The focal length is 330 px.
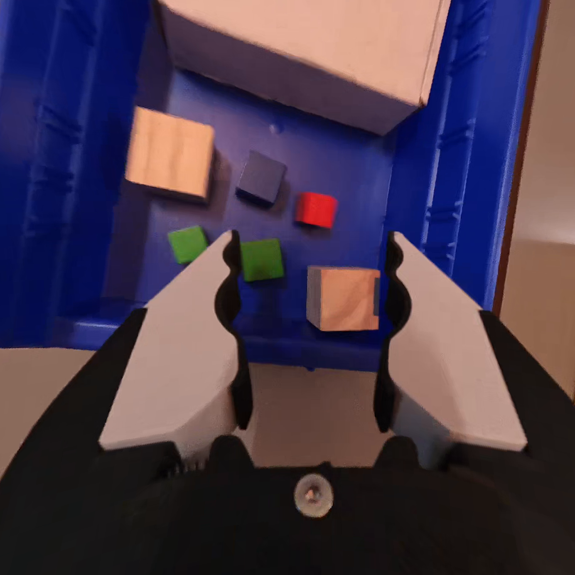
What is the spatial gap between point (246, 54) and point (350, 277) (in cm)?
14.2

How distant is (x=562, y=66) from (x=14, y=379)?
0.49 m

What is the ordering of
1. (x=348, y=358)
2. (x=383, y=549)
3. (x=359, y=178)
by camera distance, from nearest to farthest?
(x=383, y=549)
(x=348, y=358)
(x=359, y=178)

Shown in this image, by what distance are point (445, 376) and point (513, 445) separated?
17 mm

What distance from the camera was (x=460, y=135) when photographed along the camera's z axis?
0.18 metres

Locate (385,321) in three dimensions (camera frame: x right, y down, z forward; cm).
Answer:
(6.8, 2.2, 22.5)

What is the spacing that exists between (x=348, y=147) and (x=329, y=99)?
42 mm

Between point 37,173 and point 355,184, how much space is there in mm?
185

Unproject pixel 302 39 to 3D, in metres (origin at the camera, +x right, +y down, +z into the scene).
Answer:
(0.009, -0.135, 0.171)

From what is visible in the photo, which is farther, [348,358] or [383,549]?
[348,358]

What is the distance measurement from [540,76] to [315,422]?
35.5 cm

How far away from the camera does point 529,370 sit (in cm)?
7.1

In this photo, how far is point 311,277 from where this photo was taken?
0.23 meters

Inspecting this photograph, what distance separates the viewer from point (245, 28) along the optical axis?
0.544 ft

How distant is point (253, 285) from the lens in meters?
0.24

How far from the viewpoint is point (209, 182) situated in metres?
0.21

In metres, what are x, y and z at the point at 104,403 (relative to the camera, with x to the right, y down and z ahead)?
(-0.035, 0.022, 0.071)

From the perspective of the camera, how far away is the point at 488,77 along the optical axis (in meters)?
0.17

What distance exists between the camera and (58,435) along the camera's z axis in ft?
0.22

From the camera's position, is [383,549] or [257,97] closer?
[383,549]

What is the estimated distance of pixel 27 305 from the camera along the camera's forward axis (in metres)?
0.15

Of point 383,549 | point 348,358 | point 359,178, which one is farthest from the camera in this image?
point 359,178

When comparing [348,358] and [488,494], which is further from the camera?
[348,358]
